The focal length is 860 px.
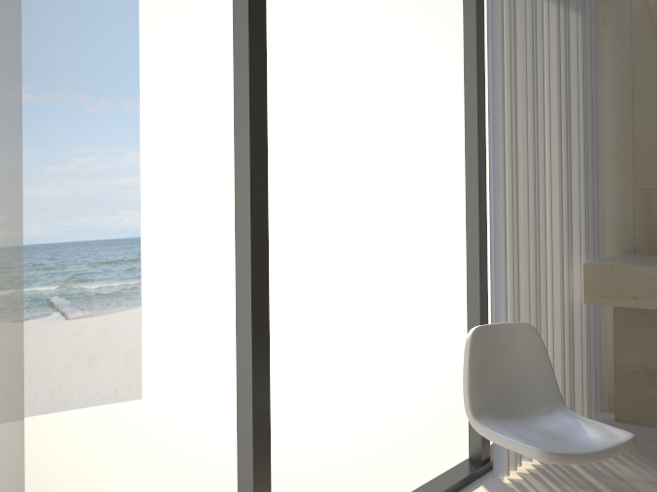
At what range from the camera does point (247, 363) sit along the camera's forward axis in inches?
90.5

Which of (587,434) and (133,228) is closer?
(587,434)

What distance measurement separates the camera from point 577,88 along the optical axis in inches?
152

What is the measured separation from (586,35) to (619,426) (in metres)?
1.81

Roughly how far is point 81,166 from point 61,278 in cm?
171

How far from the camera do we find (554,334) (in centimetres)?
374

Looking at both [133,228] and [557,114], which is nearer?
[557,114]

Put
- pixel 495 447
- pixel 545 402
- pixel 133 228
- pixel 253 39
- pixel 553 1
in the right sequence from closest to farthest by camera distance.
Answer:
pixel 253 39 < pixel 545 402 < pixel 495 447 < pixel 553 1 < pixel 133 228

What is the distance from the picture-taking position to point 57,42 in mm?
12526

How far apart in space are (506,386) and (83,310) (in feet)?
36.4

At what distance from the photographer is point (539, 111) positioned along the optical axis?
3.55 metres

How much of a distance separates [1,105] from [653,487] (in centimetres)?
279

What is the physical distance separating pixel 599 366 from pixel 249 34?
269cm

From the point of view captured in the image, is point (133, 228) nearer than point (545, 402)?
No

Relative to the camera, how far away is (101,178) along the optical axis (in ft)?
42.9

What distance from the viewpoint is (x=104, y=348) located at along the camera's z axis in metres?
13.3

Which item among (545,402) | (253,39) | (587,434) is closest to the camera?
(253,39)

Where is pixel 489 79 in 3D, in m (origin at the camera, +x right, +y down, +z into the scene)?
(0.60, -0.62, 3.20)

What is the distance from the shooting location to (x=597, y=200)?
4114 millimetres

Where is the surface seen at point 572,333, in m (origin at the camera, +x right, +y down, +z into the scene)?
(1.07, 0.38, 3.90)

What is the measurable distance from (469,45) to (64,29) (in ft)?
34.7

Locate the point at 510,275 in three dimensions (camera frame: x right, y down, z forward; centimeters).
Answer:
(69, 11, 334)

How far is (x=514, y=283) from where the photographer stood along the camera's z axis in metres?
3.39
